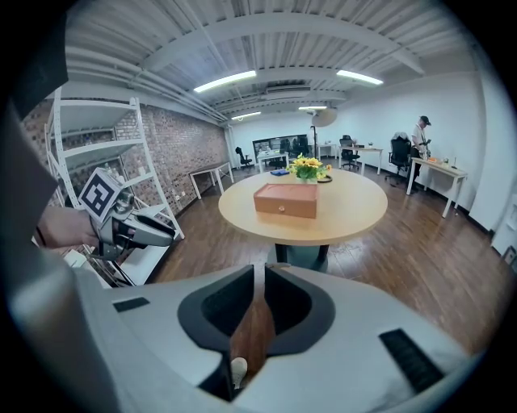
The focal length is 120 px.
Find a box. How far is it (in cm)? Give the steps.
Location: (286, 201)
Edge pixels: (253, 194), (317, 201)
Size in pixels = √((317 − 253)² + (201 − 194)²) = 64 px
Actual size ≈ 23.9 cm
Distance from the camera = focal length × actual size / size in pixels = 120 × 23.9 / 64 = 44.8 cm
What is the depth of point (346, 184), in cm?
58.6
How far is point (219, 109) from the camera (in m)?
3.552
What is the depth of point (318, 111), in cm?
54.4
